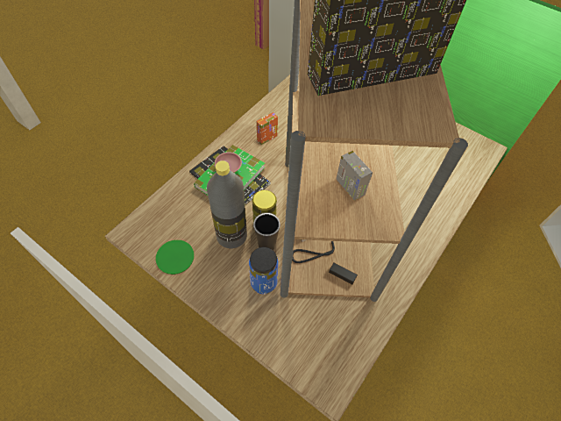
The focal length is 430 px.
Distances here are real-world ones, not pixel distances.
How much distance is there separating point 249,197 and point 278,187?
9.9 cm

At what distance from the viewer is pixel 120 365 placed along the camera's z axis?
1.85 metres

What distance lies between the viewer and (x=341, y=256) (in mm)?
1185

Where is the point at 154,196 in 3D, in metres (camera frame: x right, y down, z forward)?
(-0.377, -0.041, 1.289)

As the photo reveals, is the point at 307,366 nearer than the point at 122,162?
Yes

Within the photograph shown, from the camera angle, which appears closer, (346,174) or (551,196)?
(346,174)

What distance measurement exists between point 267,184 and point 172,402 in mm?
1066

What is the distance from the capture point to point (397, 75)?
68.7cm

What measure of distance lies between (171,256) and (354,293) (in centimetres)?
50.4

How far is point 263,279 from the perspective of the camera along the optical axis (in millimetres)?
1045

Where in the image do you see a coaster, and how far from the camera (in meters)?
(174, 257), 1.178 meters

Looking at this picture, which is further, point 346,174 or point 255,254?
point 255,254

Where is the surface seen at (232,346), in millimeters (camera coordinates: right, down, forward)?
(-212, 601, 1907)

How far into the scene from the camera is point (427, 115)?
65.7 cm

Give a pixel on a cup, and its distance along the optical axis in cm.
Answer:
[266, 227], 118.0 cm

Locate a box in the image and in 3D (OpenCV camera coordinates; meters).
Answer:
(353,174), at (0.150, -0.073, 0.880)

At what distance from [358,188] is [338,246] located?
1.135 ft

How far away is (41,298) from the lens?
2001 mm

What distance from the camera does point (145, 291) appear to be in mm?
2034

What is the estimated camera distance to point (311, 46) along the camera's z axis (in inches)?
25.54
